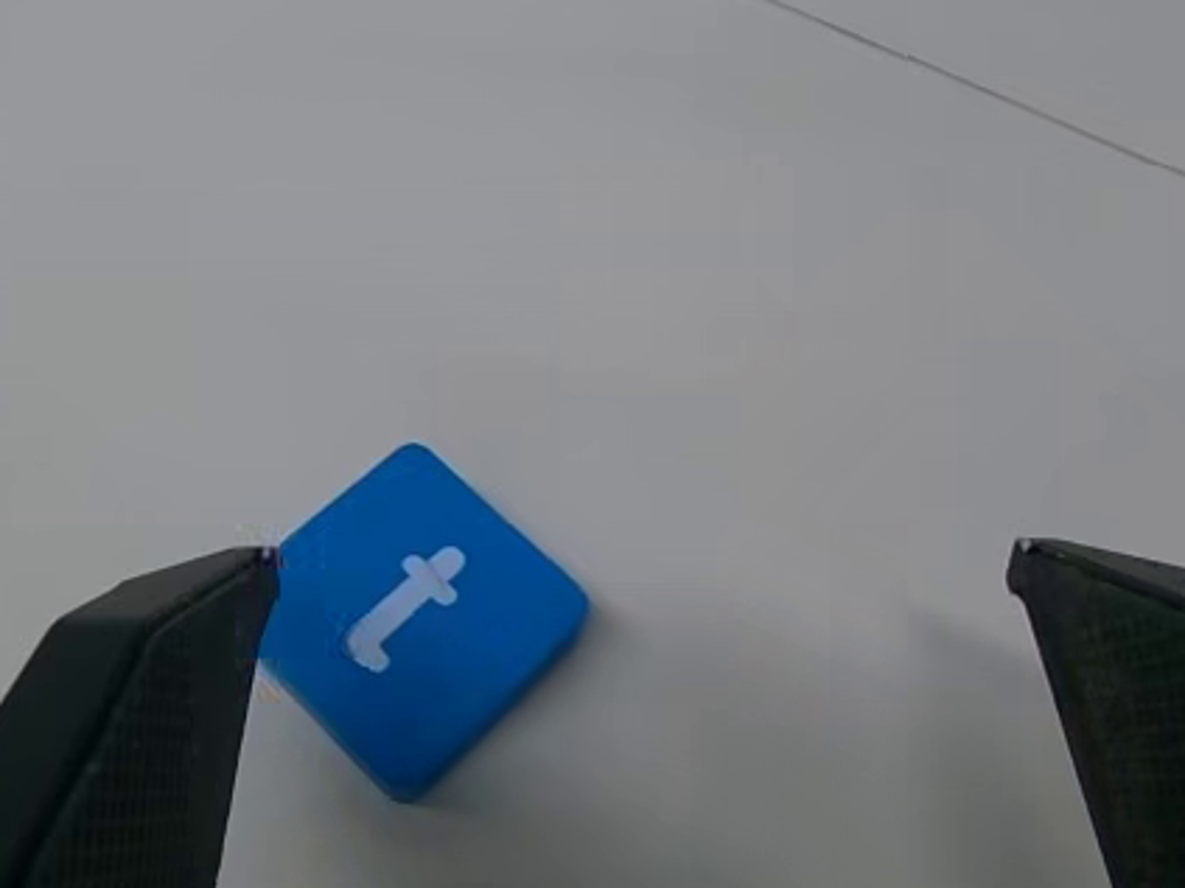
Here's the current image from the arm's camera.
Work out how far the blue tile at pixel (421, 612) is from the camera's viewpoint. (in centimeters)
12.6
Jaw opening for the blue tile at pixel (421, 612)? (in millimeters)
31
